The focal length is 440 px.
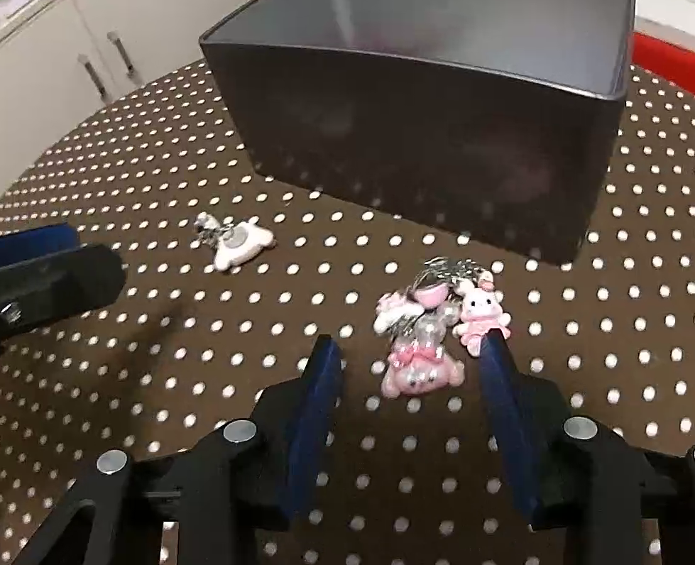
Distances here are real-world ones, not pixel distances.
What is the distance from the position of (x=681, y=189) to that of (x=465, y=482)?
0.475 ft

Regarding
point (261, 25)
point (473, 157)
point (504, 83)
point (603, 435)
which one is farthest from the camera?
point (261, 25)

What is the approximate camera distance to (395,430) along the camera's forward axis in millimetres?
122

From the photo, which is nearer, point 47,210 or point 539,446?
point 539,446

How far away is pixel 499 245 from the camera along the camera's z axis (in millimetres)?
145

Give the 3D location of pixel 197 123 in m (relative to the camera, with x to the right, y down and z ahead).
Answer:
(-0.088, -0.088, 0.229)

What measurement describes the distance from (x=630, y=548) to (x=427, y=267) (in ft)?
0.369

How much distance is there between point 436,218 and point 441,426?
2.84 inches

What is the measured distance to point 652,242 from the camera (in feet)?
0.434

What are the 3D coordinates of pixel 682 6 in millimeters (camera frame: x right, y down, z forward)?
(938, -783, 790)

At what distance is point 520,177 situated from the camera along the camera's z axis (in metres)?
0.115

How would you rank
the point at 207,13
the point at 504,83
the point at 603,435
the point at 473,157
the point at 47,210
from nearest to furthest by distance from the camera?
the point at 603,435, the point at 504,83, the point at 473,157, the point at 47,210, the point at 207,13

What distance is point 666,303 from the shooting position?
0.119m

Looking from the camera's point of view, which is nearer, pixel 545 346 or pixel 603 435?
pixel 603 435

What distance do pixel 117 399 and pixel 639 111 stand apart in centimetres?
26.3

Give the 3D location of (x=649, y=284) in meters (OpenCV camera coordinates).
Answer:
(0.102, 0.003, 0.124)

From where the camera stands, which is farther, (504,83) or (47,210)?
(47,210)

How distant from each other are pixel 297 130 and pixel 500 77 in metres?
0.080

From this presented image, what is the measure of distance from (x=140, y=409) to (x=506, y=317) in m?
0.129

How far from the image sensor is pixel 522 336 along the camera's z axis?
127 millimetres

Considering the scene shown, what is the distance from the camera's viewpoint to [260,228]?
0.573 feet

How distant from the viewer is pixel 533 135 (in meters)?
0.100

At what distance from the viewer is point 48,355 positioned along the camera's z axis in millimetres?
164
